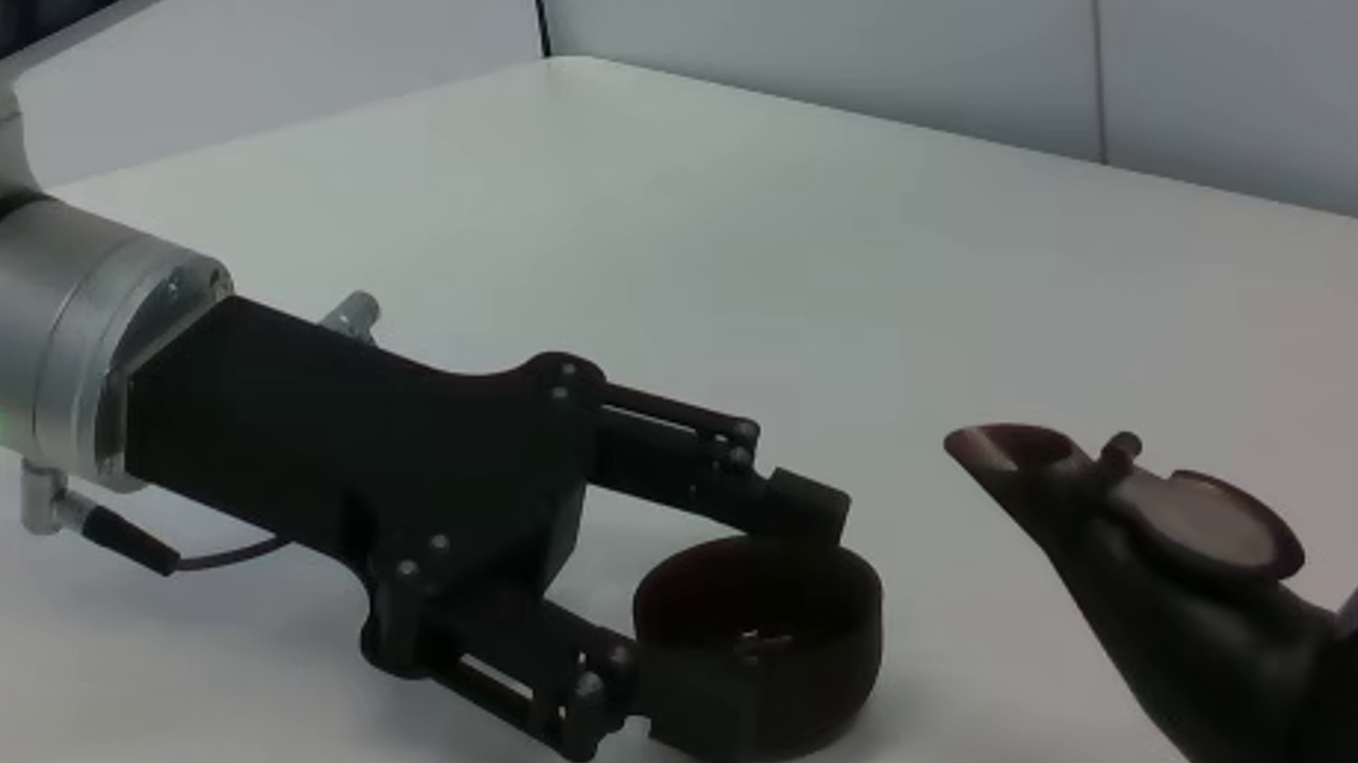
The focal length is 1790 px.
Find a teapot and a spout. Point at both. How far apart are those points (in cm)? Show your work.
Teapot: at (1321, 720), depth ≈ 22.8 cm
Spout: at (1176, 566), depth ≈ 24.2 cm
Difference across the image ≈ 2.1 cm
Depth difference = 24.2 - 22.8 = 1.4 cm
Total distance = sqrt(difference across the image^2 + depth difference^2) = sqrt(2.1^2 + 1.4^2) = 2.5 cm
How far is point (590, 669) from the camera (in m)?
0.33
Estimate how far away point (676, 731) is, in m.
0.34
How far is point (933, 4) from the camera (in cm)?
75.6
